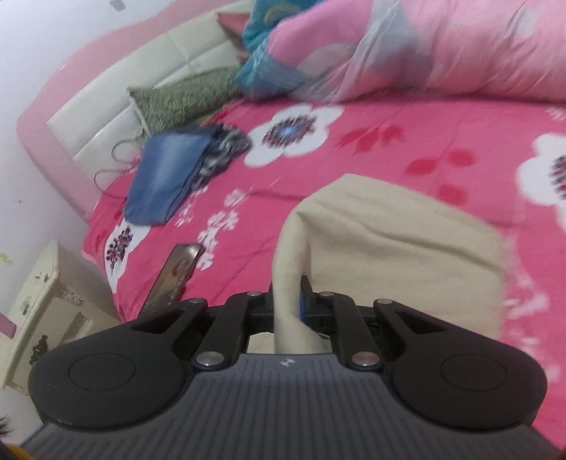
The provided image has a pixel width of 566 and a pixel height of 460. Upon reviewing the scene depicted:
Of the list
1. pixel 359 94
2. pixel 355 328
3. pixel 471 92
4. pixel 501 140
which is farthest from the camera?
pixel 359 94

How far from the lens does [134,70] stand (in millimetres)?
826

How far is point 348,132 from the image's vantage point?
505 mm

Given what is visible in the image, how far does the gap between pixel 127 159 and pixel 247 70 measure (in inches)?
22.98

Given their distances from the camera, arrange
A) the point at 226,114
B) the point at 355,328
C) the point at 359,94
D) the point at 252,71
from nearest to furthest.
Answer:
the point at 355,328
the point at 359,94
the point at 252,71
the point at 226,114

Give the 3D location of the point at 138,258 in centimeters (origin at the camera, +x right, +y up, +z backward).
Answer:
(-31.4, -8.2, -49.1)

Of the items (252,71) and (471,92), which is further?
(252,71)

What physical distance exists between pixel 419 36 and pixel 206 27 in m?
1.04

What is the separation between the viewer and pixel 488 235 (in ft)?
0.80

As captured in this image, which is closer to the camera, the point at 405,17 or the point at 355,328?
the point at 355,328

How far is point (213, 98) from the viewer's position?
0.83 metres

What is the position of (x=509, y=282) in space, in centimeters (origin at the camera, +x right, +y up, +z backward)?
(23.5, -6.8, -20.2)

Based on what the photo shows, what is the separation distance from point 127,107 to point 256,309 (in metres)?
1.09

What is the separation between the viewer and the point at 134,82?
2.764ft

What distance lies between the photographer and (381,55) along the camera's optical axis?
1.424ft

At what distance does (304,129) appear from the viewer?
575 mm

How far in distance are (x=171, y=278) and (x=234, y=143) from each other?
0.36 metres

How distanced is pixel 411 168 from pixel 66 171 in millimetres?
1103

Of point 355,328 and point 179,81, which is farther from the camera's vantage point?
point 179,81

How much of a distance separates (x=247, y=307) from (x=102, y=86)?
112.7 cm

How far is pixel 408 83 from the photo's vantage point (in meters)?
0.47

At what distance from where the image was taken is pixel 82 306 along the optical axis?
630 mm

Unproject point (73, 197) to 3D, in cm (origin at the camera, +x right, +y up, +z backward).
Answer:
(-83.3, 8.4, -78.1)
